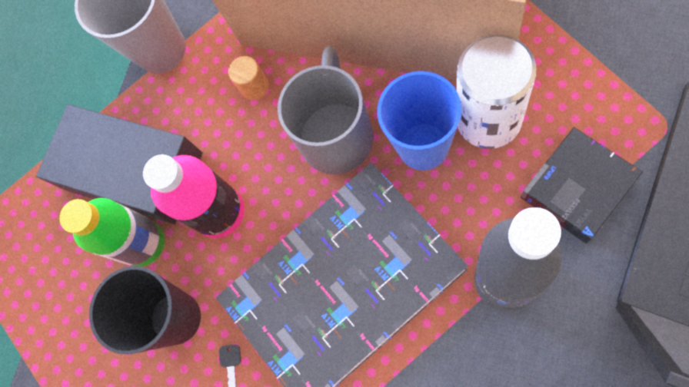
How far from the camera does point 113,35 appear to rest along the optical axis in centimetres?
64.0

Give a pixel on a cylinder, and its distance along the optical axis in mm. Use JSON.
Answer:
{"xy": [248, 77], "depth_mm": 678}

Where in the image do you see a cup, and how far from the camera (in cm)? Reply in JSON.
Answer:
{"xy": [143, 40], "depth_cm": 66.4}

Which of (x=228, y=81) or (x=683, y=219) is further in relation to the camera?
(x=228, y=81)

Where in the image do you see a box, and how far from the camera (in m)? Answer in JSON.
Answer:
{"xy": [109, 158], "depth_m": 0.668}

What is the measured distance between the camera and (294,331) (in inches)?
24.30

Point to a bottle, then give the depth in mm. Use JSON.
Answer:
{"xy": [194, 195], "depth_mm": 579}

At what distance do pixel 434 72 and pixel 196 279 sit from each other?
1.078ft

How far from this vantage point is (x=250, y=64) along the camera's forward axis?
2.236ft

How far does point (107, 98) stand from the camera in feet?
3.934

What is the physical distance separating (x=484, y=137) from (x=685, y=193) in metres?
0.194

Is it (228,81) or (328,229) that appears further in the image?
(228,81)

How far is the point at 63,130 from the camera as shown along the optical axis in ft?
2.249

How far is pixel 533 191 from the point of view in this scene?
2.027ft

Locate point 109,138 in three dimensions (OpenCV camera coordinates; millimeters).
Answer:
(-243, -57, 674)

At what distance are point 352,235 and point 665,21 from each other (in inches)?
15.38

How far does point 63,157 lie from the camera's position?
26.65 inches

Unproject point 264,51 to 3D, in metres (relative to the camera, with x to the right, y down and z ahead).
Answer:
(-0.089, -0.159, 0.733)

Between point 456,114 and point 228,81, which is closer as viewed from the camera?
point 456,114

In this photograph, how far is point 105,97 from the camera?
1.193 meters

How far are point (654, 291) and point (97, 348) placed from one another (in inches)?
21.56
